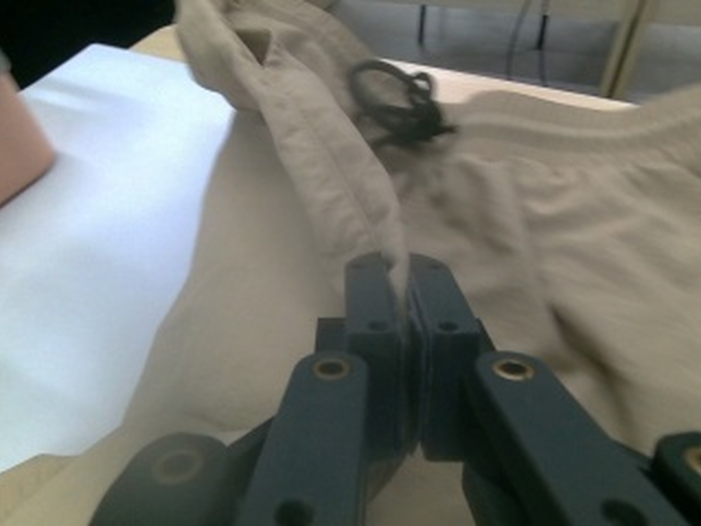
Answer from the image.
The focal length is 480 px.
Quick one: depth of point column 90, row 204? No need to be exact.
About 33 cm.
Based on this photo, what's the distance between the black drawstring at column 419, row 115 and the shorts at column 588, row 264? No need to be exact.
About 13 cm.
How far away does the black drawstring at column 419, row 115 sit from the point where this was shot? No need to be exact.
About 29 cm.
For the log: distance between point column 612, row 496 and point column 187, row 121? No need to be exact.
About 39 cm.
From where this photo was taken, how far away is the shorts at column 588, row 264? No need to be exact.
About 23 cm.
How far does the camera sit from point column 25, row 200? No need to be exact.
About 35 cm.
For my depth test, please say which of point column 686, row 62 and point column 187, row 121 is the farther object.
Point column 686, row 62.
